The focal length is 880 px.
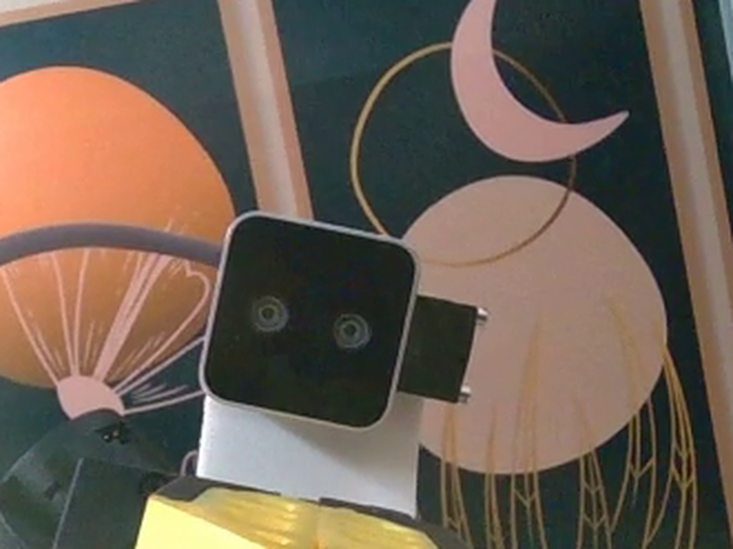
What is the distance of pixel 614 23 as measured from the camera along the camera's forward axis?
0.786 metres

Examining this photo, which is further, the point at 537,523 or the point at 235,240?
the point at 537,523

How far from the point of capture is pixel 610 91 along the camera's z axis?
0.783 metres

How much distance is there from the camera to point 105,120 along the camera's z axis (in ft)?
2.354

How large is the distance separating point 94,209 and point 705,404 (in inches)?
21.56

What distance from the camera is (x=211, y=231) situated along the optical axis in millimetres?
725

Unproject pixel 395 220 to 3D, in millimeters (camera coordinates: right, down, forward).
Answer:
(23, -44, 751)

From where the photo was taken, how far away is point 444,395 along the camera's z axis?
19.6cm

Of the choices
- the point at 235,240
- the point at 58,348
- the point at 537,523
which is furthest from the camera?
the point at 537,523

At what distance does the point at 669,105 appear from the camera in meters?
0.788

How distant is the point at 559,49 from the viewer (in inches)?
30.67

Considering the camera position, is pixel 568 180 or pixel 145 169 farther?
pixel 568 180

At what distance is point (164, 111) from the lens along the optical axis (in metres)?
0.726

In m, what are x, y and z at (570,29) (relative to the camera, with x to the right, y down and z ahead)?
(0.169, -0.203, 0.781)

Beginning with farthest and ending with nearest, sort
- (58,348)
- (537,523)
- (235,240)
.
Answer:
(537,523) > (58,348) > (235,240)

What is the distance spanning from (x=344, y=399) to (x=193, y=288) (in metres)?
0.549

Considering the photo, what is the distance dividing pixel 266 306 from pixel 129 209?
558 mm

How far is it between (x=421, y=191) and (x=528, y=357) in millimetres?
168

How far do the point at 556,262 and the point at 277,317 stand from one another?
0.608m

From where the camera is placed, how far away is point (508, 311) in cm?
76.1

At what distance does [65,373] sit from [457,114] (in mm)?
392

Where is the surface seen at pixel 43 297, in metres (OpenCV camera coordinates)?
(-0.266, 0.019, 0.702)

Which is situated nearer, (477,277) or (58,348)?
(58,348)
